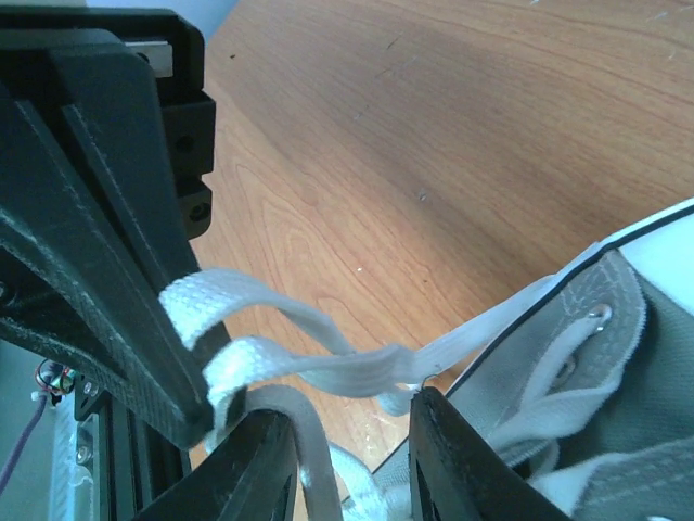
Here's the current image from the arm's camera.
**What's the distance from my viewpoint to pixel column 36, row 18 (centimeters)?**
9.7 cm

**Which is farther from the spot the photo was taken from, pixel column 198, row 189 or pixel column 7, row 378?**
Pixel column 7, row 378

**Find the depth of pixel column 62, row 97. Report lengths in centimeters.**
8.4 cm

